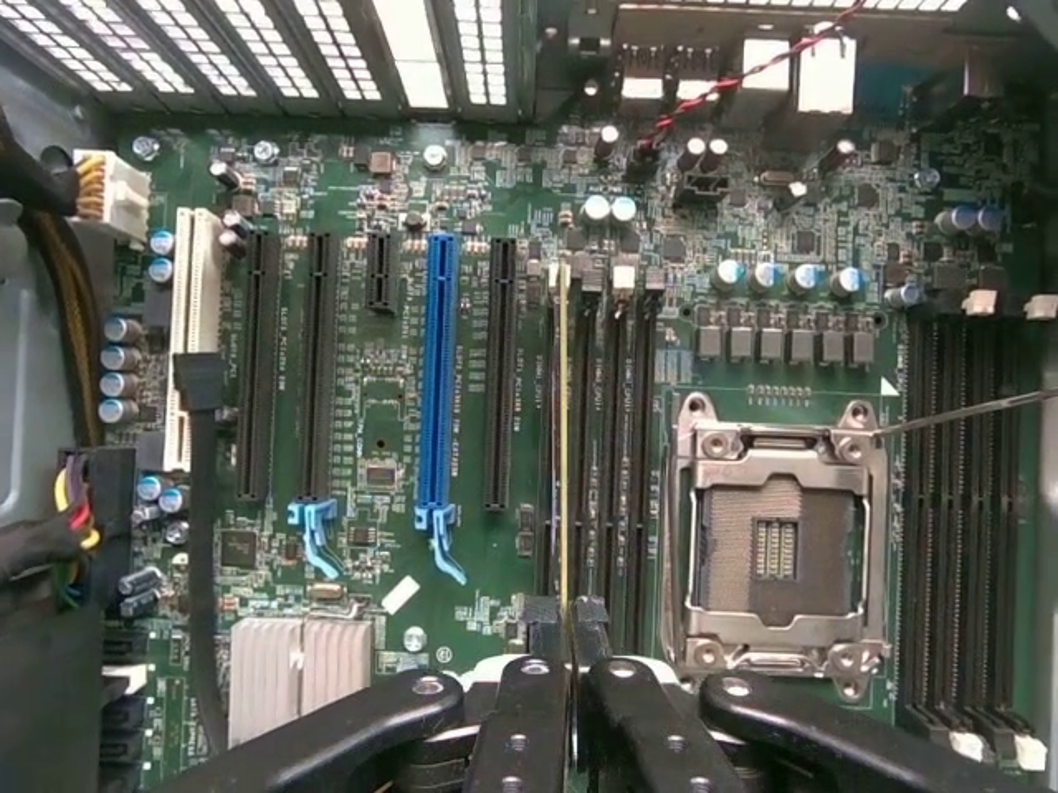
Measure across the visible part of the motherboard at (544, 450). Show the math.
Physical size ≈ 30.8 cm
Edges: (138, 456), (1037, 444)
Apparent size = √((1037 − 138)² + (456 − 444)²) = 899 px
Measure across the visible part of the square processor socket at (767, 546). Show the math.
Physical size ≈ 7.6 cm
Edges: (663, 541), (884, 553)
Apparent size = √((884 − 663)² + (553 − 541)²) = 221 px
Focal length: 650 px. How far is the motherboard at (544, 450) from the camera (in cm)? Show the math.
Distance from the camera = focal length × physical size / apparent size = 650 × 30.8 / 899 = 22.3 cm
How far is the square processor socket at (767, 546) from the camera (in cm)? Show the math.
Distance from the camera = focal length × physical size / apparent size = 650 × 7.6 / 221 = 22.4 cm
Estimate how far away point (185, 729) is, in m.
0.219
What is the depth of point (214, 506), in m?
0.212
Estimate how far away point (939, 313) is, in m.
0.204
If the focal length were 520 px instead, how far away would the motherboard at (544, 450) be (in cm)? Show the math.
Distance from the camera = focal length × physical size / apparent size = 520 × 30.8 / 899 = 17.8 cm
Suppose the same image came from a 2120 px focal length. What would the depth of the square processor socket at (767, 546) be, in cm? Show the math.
Distance from the camera = focal length × physical size / apparent size = 2120 × 7.6 / 221 = 72.9 cm
